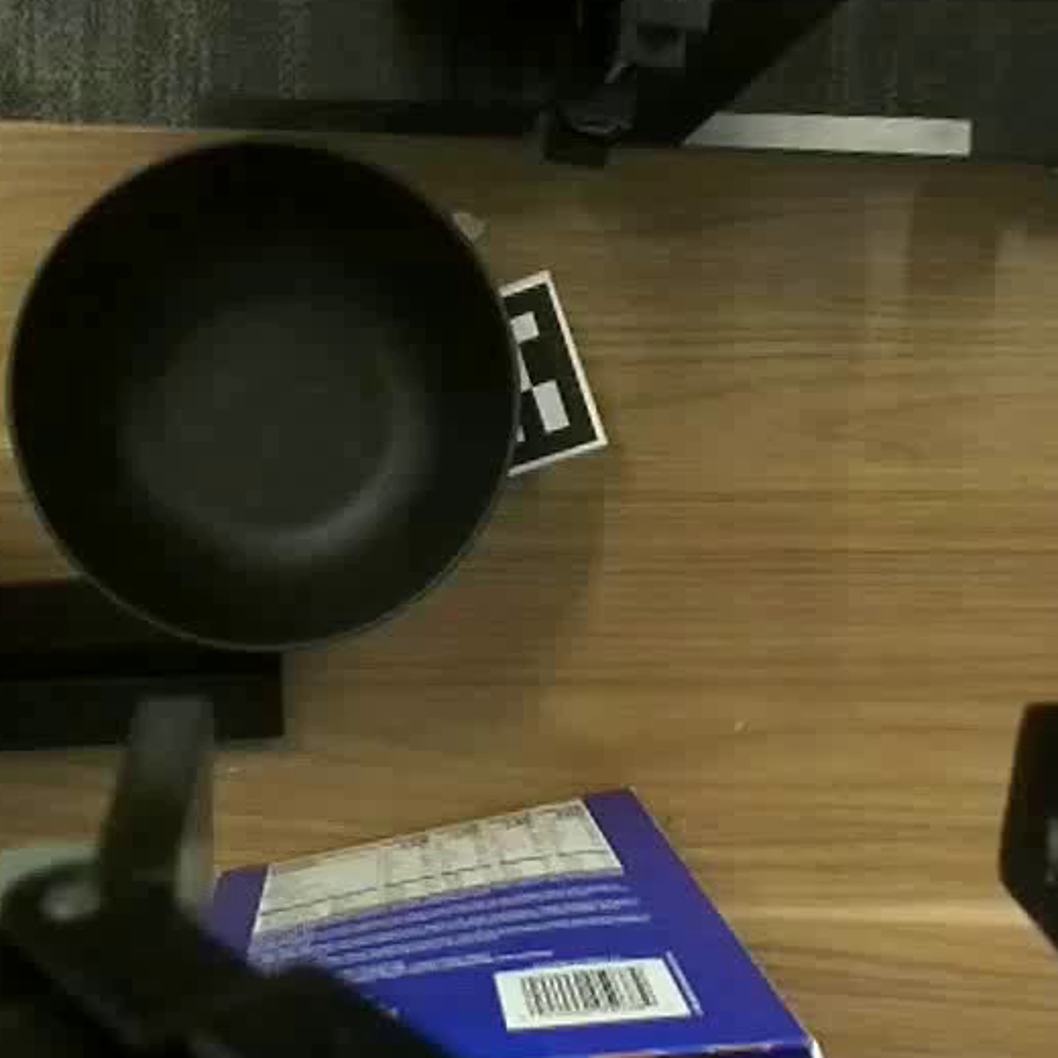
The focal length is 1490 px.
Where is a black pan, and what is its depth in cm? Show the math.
Position in the image: (259, 342)
Edges: (37, 507), (488, 281)
Size in the image = √((488 - 37)² + (507 - 281)²) = 504 px
Physical size ≈ 17.2 cm
Distance = focal length × physical size / size in the image = 1490 × 17.2 / 504 = 50.8 cm
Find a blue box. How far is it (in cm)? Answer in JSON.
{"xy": [521, 928], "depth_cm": 44.8}
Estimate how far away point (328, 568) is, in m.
0.550
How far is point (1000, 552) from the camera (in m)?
0.573
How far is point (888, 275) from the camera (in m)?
0.567
